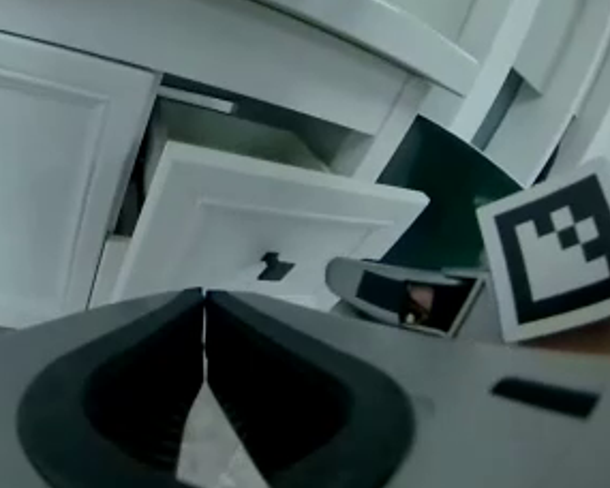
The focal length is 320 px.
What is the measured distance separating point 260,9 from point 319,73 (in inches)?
3.94

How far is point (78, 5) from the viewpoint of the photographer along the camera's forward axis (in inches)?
6.52

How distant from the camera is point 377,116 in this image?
1.313 ft

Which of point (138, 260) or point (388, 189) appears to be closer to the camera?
point (138, 260)

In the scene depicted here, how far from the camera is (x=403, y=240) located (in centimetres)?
94.9

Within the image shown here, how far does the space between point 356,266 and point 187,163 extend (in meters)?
0.134

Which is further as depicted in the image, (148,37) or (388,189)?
(388,189)

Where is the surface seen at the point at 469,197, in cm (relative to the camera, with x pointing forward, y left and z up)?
(71.9, -36.0, 8.2)

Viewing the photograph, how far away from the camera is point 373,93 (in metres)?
0.369

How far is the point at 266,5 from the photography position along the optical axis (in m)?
0.235

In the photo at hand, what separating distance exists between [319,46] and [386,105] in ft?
0.438

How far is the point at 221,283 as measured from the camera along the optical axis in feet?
1.070

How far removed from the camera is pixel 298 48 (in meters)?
0.285

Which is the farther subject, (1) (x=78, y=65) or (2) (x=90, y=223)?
(2) (x=90, y=223)

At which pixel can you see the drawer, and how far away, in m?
(253,225), 0.273 m

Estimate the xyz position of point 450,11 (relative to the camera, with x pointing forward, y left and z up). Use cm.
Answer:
(108.0, -64.1, 84.1)

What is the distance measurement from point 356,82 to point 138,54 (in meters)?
0.243

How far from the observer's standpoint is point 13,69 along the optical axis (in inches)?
6.89
